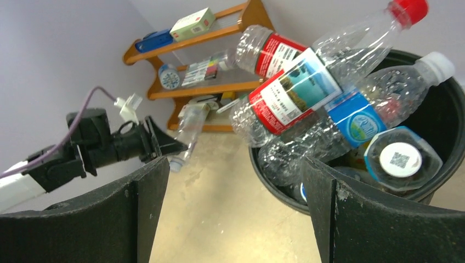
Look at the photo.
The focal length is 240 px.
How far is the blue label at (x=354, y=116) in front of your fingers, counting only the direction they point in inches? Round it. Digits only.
3
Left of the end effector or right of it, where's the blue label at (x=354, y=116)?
right
